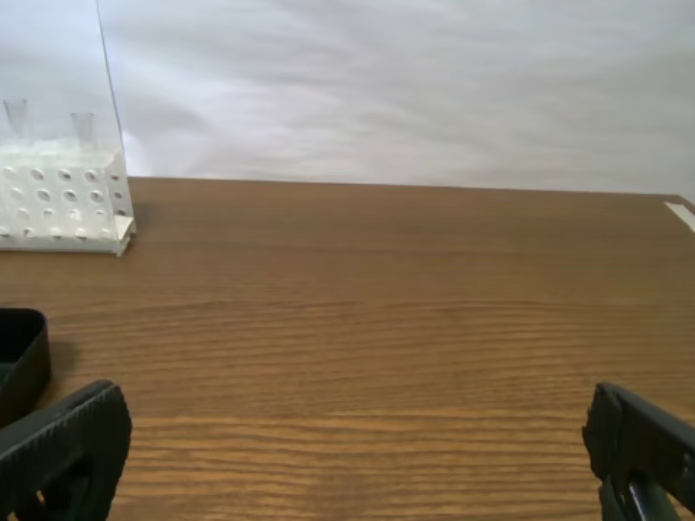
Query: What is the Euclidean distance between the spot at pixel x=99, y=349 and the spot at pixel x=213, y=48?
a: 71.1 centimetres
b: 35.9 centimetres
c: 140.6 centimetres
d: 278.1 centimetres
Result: b
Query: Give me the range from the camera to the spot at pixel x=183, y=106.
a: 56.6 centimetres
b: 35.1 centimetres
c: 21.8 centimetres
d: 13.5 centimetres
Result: a
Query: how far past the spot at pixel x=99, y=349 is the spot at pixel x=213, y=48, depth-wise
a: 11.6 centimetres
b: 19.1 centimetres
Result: b
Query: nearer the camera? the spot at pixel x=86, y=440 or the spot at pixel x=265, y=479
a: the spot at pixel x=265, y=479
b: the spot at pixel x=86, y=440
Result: b
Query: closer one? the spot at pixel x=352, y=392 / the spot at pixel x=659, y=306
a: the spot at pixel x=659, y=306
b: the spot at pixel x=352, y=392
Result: b
